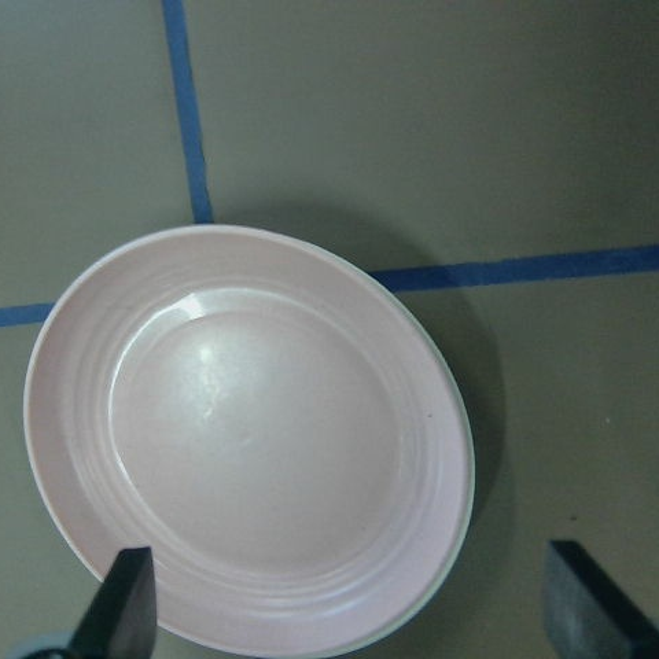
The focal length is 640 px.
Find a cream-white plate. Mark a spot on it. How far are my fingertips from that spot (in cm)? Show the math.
Where the fingertips would meet: pixel (344, 560), depth ≈ 16.0 cm
Cream-white plate: pixel (243, 412), depth ≈ 30.7 cm
Ahead = object depth - fingertip depth = 30.7 - 16.0 = 14.7 cm
Right of the fingertips ≈ -3.7 cm
Down from the fingertips ≈ -1.9 cm
Straight-line distance = sqrt(ahead^2 + right^2 + down^2) = sqrt(14.7^2 + (-3.7)^2 + (-1.9)^2) = 15.3 cm
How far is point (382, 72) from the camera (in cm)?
26.2
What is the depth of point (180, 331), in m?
0.30
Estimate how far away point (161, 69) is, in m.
0.29
